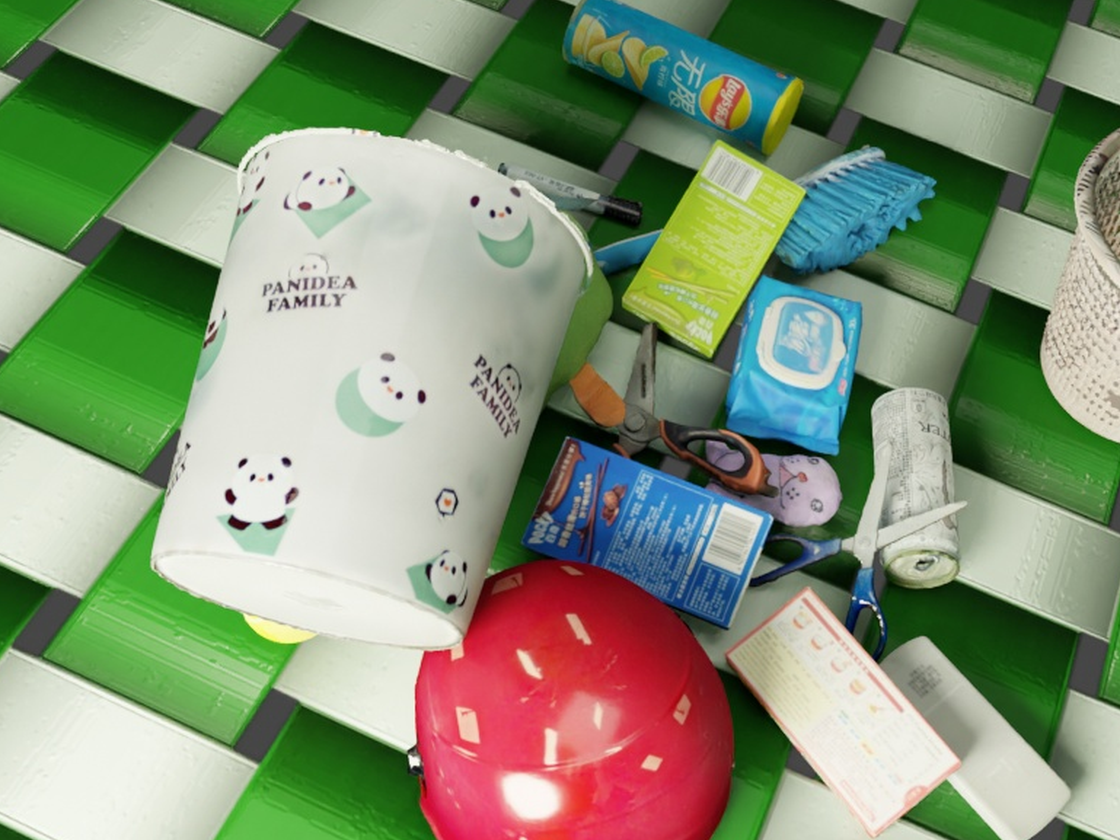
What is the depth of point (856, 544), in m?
0.941
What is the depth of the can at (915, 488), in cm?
100.0
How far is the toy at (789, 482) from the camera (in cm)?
99.6
